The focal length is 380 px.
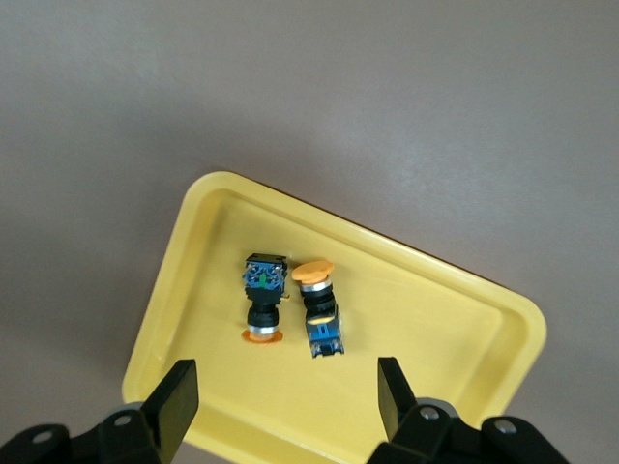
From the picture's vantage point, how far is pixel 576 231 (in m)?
0.32

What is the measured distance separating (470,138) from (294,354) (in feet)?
0.84

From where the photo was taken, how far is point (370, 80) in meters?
0.32

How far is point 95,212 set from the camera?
359 mm

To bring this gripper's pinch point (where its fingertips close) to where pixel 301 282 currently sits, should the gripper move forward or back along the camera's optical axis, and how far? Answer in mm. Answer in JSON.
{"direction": "forward", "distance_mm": 187}

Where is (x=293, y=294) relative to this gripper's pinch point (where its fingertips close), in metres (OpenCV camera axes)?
(-0.006, -0.002, 0.192)

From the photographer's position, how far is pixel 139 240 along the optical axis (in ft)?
1.18

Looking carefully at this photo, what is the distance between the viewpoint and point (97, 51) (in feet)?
1.08

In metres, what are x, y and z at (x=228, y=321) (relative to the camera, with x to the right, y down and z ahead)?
(-0.081, 0.086, 0.368)

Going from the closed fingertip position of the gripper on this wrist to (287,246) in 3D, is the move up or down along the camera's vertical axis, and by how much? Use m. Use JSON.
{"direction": "up", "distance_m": 0.048}

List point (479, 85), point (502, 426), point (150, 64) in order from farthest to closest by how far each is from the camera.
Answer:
point (150, 64) > point (479, 85) > point (502, 426)

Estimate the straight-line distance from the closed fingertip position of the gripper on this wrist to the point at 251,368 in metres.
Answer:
0.23

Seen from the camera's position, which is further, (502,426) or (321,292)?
(321,292)

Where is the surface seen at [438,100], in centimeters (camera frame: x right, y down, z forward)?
(10.7, -11.2, 31.3)

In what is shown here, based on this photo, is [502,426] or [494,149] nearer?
[502,426]

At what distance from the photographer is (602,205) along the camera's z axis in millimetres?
316

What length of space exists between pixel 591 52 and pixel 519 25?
0.199 feet

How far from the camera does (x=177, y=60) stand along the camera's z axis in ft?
1.07

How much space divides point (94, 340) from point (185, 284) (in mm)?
124

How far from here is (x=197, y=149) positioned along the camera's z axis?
0.34 meters

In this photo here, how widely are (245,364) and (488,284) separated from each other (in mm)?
241

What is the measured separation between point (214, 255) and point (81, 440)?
25.4 cm

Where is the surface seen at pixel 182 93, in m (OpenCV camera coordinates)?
(-0.115, -0.125, 0.331)

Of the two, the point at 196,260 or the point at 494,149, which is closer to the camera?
the point at 494,149

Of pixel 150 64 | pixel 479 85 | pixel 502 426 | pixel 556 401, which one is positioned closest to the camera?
pixel 502 426

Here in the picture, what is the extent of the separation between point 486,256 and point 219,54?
29.5cm

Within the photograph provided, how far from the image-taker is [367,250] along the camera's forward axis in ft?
1.12
